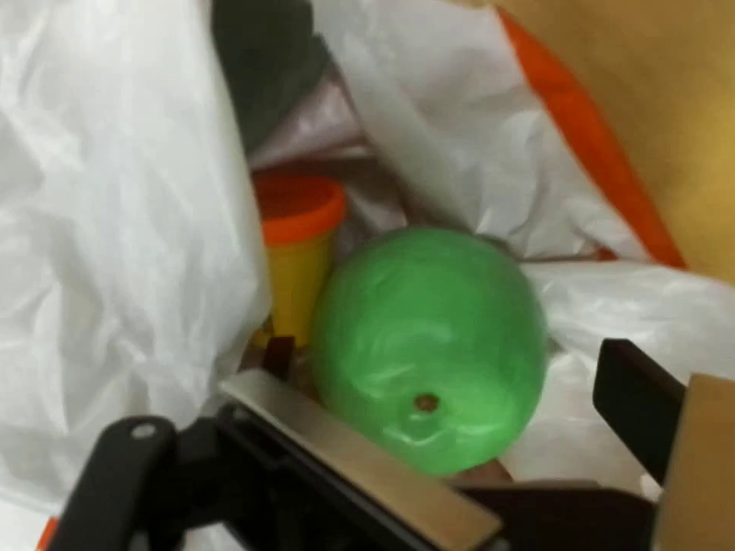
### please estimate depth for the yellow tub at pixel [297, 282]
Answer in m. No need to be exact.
0.20 meters

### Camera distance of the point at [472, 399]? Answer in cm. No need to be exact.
17 centimeters

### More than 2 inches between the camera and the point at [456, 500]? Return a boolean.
True

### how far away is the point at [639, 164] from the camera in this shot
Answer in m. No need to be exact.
0.23 meters

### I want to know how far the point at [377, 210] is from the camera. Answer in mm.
217 millimeters

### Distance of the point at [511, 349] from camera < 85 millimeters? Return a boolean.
False

